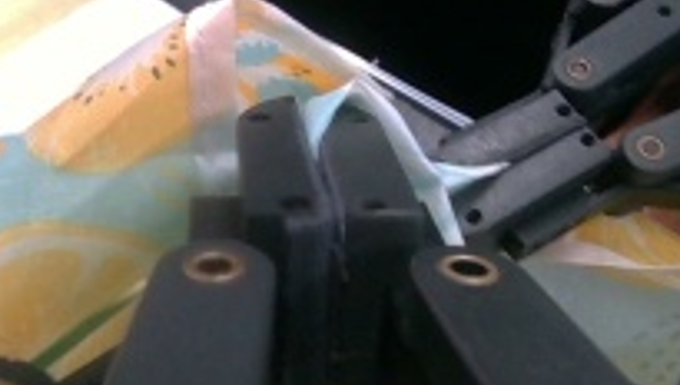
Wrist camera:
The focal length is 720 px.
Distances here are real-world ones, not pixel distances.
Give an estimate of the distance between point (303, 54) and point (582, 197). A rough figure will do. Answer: ~8 cm
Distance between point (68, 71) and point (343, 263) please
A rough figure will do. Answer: ~46 cm
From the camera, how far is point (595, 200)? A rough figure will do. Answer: ~16 cm
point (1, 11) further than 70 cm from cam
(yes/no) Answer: no
